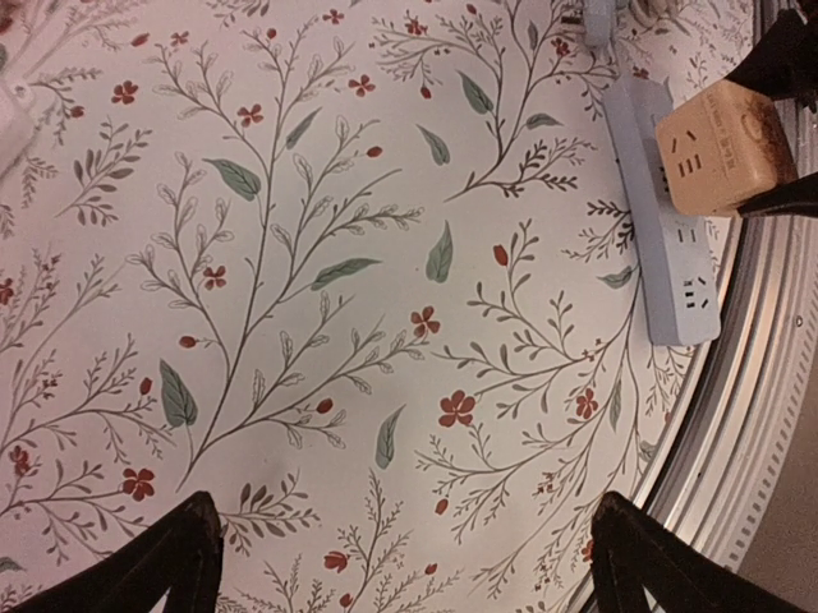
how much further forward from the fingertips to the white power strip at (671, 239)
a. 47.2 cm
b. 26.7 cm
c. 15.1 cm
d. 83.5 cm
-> c
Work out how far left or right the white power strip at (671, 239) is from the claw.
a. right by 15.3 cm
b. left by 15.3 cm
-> a
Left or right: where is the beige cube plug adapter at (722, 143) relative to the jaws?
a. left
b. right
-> b
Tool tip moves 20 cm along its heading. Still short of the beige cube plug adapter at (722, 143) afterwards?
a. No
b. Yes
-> a
